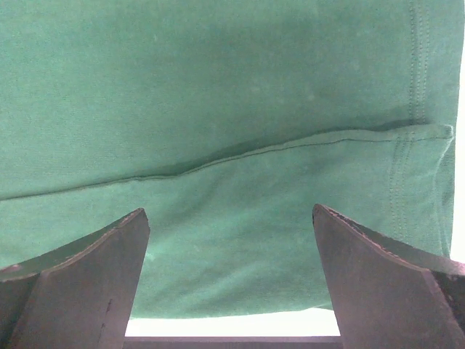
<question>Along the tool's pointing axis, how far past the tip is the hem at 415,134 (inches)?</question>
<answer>1.0</answer>
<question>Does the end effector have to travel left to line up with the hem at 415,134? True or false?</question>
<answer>False.</answer>
